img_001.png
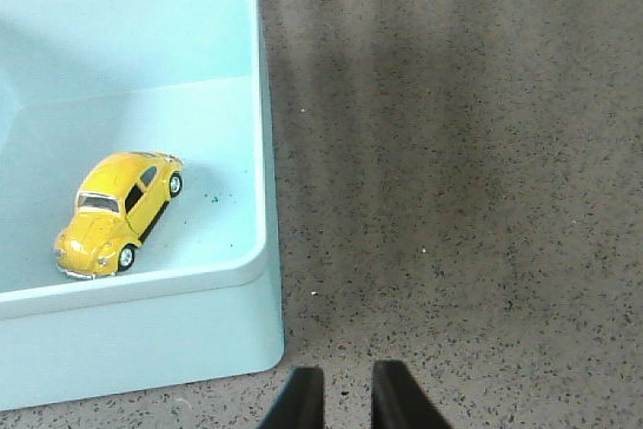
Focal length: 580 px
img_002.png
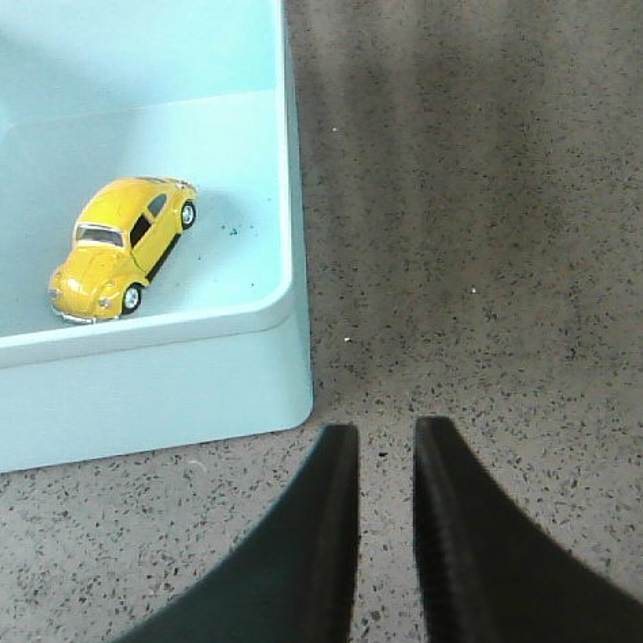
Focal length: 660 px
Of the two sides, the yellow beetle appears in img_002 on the left.
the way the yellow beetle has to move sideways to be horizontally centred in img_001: right.
